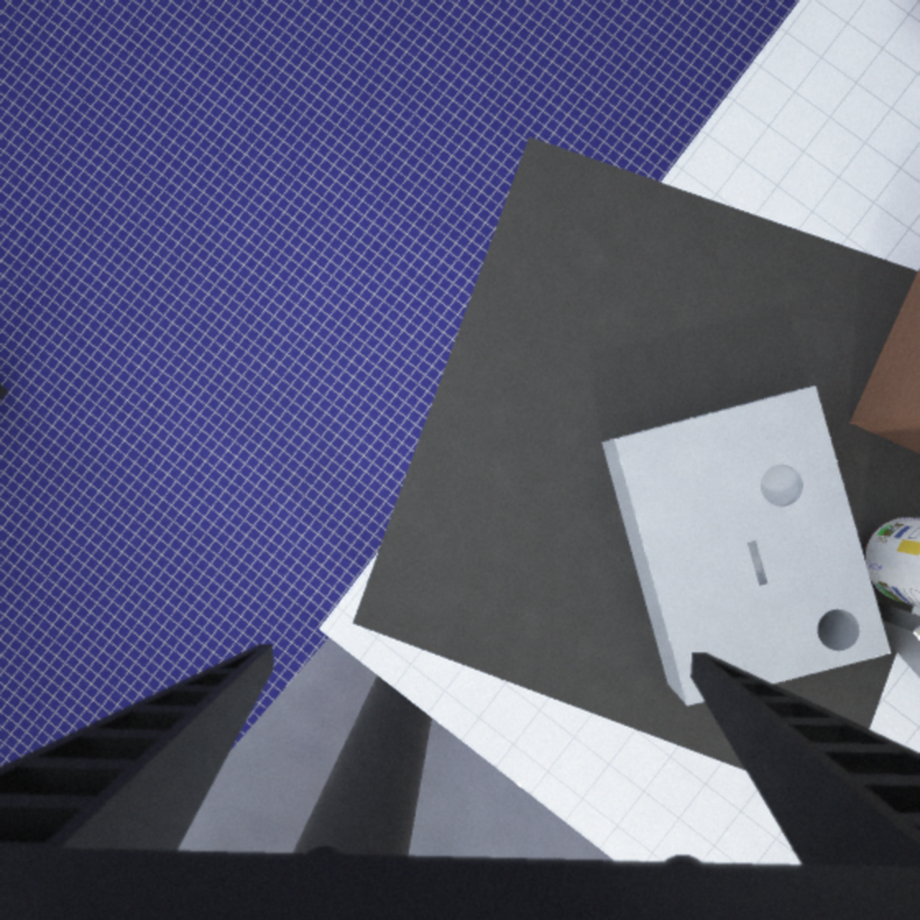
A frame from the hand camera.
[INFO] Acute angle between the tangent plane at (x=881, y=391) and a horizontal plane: 90°
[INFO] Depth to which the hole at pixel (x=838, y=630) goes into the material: 33 millimetres
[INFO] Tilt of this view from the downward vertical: 2°
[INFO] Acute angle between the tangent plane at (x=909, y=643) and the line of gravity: 0°
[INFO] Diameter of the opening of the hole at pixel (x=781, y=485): 25 millimetres
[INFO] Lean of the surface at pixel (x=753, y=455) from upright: 90°
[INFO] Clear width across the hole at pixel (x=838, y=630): 24 millimetres
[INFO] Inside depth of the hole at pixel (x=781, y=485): 6 millimetres
